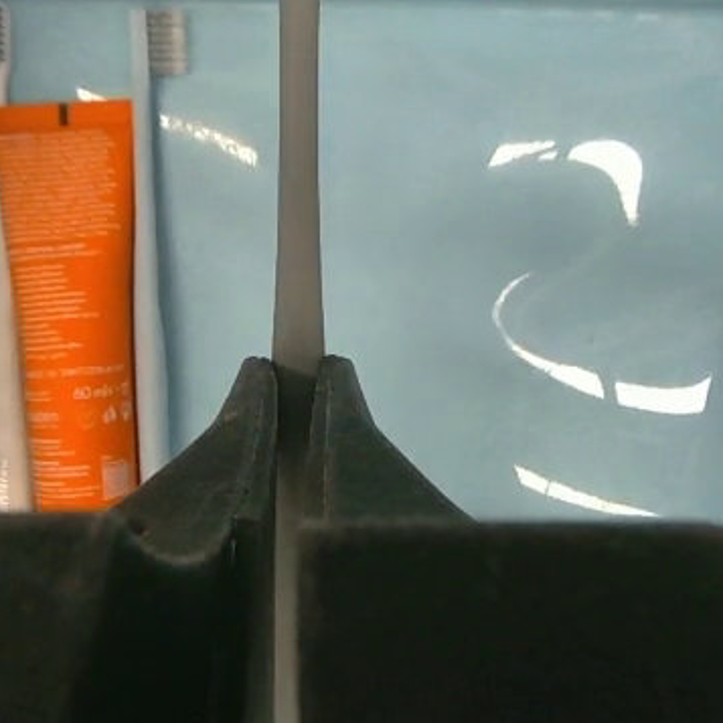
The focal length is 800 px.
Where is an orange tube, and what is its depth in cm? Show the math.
Location: (61, 156)
Endpoints: (16, 309), (129, 303)
Apparent size = √((129 - 16)² + (309 - 303)²) = 113 px
True size ≈ 3.3 cm
Distance = focal length × true size / apparent size = 800 × 3.3 / 113 = 23.4 cm
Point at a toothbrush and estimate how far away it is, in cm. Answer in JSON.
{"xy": [7, 487], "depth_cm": 25.6}
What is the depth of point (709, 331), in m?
0.246
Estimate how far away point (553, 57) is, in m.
0.241
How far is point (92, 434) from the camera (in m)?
0.230
